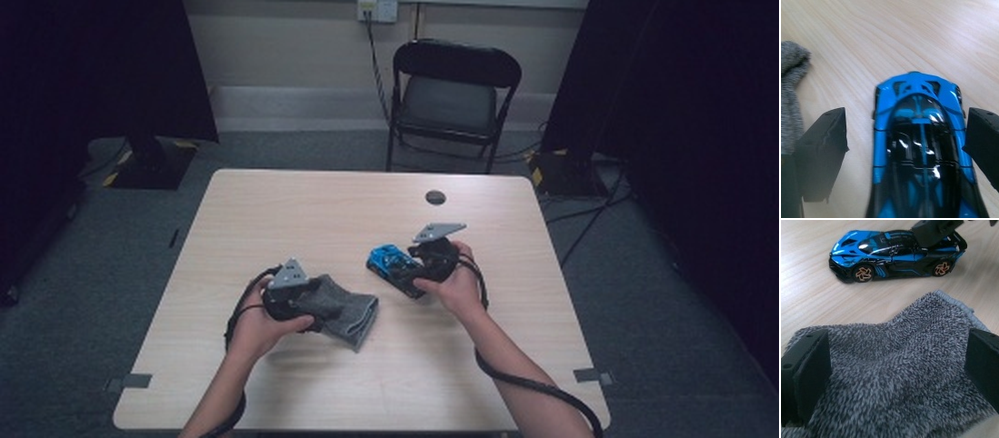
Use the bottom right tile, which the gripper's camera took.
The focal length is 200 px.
[request] What distance is the car at (896, 254) from the camera at?
[reply] Approximately 8.0 inches.
[request] What's the camera-distance offset of the spot at (952, 233) beyond the spot at (946, 325)?
[reply] Approximately 2.7 inches.
[request] What's the z-distance of the spot at (910, 241) from the camera?
[reply] Approximately 8.2 inches.
[request] depth from camera for the spot at (979, 294)
[reply] Approximately 8.7 inches.
[request] Guess how far the spot at (933, 352) is from the lens.
[reply] Approximately 5.6 inches.
[request] Compute the norm of the vector from the car at (896, 254) to the spot at (910, 241).
[reply] Approximately 0.9 inches.
[request] Depth estimate for the spot at (854, 288), please.
[reply] Approximately 7.9 inches.
[request] Estimate depth: the spot at (991, 256).
[reply] Approximately 10.9 inches.
